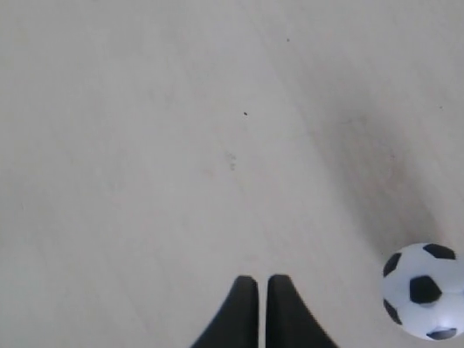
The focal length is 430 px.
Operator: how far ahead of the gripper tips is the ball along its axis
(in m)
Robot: 0.022 m ahead.
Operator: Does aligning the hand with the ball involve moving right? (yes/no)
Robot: Yes.
